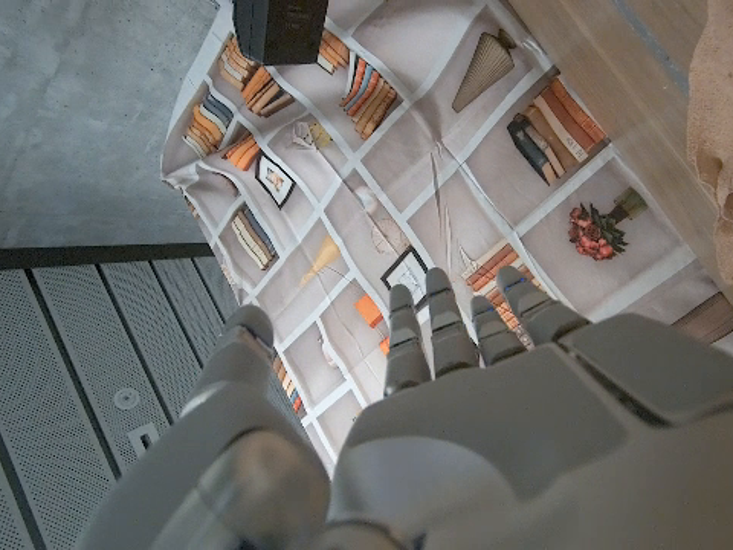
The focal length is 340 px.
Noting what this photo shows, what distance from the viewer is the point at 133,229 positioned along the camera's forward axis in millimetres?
1566

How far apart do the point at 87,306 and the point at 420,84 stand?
4.642ft

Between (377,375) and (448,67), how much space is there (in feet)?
1.917

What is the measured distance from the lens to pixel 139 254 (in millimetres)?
1638

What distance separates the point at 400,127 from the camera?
0.674 m

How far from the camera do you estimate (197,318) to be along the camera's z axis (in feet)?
5.552

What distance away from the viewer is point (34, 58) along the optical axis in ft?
2.928

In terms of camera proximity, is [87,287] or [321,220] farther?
[87,287]

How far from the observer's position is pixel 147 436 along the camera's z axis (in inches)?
50.83

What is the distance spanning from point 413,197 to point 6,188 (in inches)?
48.56

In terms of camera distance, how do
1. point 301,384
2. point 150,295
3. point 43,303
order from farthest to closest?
point 150,295 → point 43,303 → point 301,384

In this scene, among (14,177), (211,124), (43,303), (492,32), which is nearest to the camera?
(492,32)

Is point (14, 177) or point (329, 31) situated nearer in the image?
point (329, 31)

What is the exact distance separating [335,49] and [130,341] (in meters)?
1.282

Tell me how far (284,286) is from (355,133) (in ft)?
1.245

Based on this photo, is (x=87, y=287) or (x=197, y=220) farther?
(x=87, y=287)

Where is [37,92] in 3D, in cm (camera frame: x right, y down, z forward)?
(-81.7, -41.9, 95.2)

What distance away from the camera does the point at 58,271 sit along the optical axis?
53.84 inches

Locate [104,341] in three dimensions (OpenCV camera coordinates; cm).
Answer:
(-95.7, 22.8, 135.6)

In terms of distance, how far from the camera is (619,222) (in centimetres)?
50.6

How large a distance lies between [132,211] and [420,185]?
1.314 meters

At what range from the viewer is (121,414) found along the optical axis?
127.3 cm

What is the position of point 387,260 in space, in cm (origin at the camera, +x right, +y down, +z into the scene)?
(4.7, -2.8, 71.7)
